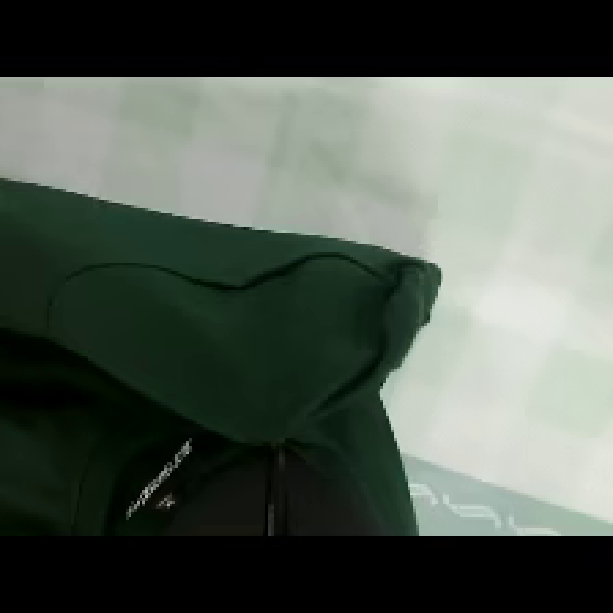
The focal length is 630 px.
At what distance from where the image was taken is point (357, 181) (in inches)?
12.06

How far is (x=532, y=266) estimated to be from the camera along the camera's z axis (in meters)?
0.303

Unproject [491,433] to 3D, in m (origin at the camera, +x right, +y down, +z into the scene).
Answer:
(0.118, 0.049, 0.328)

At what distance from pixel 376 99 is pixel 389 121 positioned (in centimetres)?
1.2

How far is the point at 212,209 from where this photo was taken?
0.322 metres

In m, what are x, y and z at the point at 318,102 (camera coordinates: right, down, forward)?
(0.025, -0.114, 0.300)

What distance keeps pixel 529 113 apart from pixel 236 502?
23.5cm

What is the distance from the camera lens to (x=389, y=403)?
33.2 centimetres

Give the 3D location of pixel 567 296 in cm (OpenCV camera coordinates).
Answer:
(14.6, -2.1, 30.4)

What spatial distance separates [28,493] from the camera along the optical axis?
1.101 ft

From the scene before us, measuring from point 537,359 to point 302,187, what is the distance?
0.146 meters

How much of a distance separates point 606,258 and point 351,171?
0.127 m

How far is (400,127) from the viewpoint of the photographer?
0.297m

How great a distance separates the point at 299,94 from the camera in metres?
0.301

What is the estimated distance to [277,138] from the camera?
0.307m

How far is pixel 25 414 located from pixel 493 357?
24.2 centimetres

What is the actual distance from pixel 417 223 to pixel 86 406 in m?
0.190

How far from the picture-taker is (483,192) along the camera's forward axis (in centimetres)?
29.8
